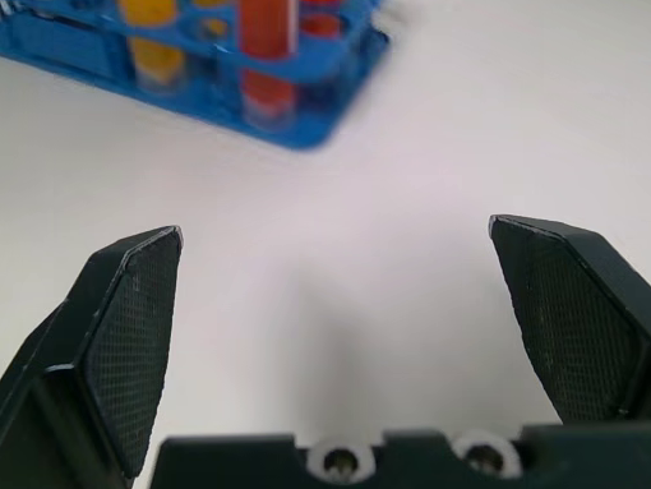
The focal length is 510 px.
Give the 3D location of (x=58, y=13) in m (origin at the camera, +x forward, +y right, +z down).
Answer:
(0.252, -0.140, -0.121)

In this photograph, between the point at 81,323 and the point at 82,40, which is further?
the point at 82,40

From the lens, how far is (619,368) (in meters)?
0.07

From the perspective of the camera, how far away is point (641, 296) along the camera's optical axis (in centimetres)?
6.9

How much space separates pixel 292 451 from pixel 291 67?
0.682 ft

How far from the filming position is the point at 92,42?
25.9 centimetres

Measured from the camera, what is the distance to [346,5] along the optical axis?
0.888 feet

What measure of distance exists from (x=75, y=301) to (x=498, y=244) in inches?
3.08

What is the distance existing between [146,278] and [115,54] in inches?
9.07

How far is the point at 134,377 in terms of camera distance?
74 millimetres

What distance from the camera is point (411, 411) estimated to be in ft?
0.55

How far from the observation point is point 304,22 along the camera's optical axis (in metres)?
0.26

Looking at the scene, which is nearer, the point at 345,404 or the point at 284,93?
the point at 345,404

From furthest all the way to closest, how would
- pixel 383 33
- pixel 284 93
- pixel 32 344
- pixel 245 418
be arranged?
pixel 383 33 > pixel 284 93 > pixel 245 418 > pixel 32 344

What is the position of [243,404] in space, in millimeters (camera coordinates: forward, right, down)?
(170, -28, 54)

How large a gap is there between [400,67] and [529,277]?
0.786ft

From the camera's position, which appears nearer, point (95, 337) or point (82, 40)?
point (95, 337)

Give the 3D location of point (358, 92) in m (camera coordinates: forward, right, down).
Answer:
(0.287, 0.018, -0.086)

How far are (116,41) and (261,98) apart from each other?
0.288 ft

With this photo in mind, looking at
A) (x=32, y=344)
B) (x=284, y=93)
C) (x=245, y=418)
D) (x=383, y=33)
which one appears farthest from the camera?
(x=383, y=33)

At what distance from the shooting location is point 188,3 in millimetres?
264

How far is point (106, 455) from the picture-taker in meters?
0.07
